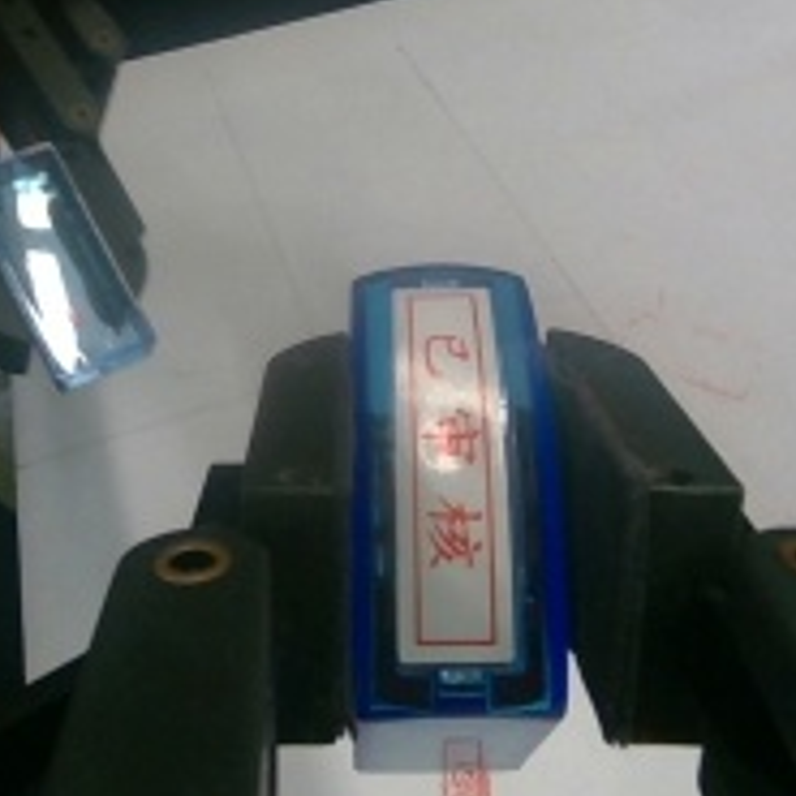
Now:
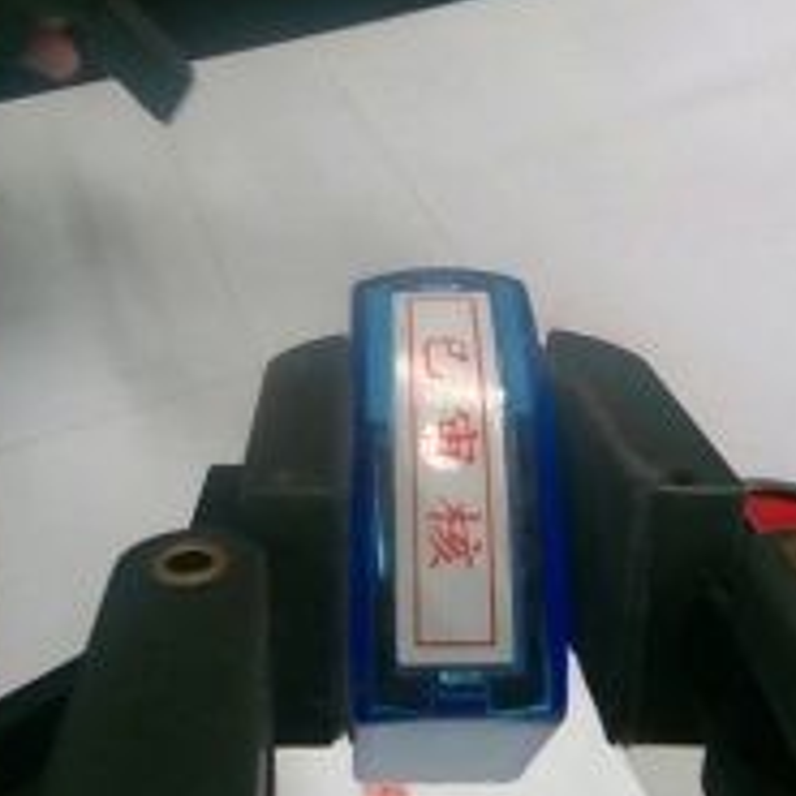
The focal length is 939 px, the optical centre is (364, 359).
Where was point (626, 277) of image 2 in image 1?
[731, 264]
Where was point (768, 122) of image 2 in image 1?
out of view
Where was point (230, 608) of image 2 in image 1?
on the gripper
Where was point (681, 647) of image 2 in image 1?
on the gripper
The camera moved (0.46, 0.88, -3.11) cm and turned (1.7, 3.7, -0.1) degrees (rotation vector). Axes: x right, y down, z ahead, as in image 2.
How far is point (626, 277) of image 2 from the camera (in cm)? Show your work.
Match in image 1: (731, 264)
Lens distortion: small
Corrected for the turn = (731, 264) rotated by (-1.7, -3.7, 0.1) degrees = (662, 294)
Parallax in x = 662 - 626 = 36 px
Pixels from centre = 662 - 364 = 298 px
Depth = (focal length · move right - pixels from centre · move ahead) / parallax = (939 · 0.46 - 298 · (-3.11)) / 36 = (431.94 - (-926.78)) / 36 = 1358.72 / 36 = 37.7 cm
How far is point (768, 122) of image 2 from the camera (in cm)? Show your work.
Match in image 1: out of view, so can't triangulate
Estimated depth ≈ 43.7 cm
